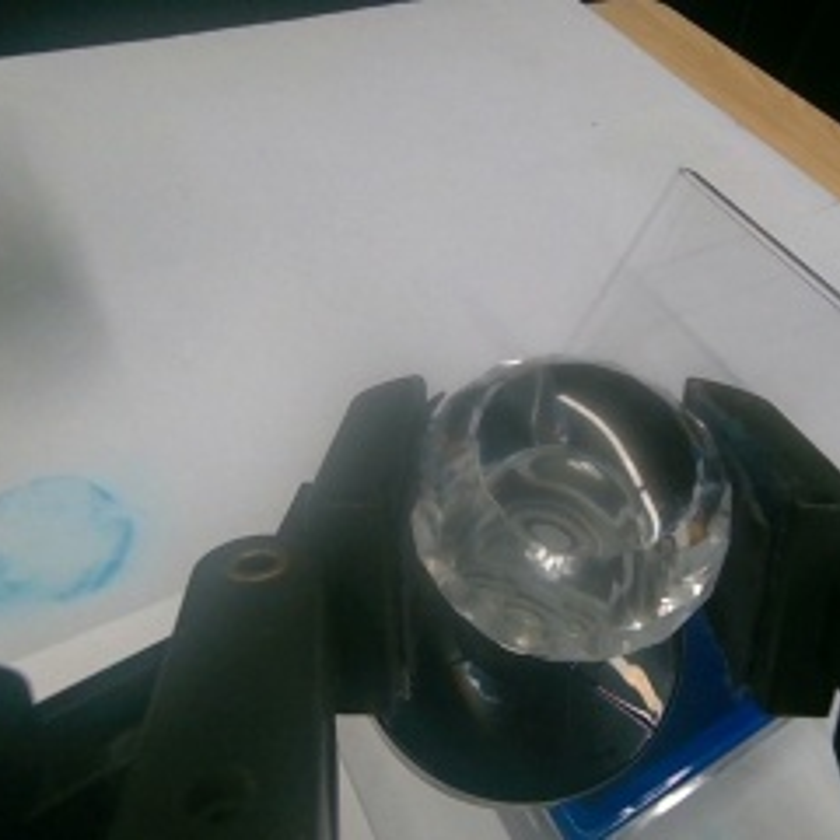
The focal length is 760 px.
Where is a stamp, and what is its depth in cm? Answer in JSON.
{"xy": [565, 509], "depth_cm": 8.7}
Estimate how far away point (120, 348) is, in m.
0.280
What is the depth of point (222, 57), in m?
0.414
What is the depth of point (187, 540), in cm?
23.6
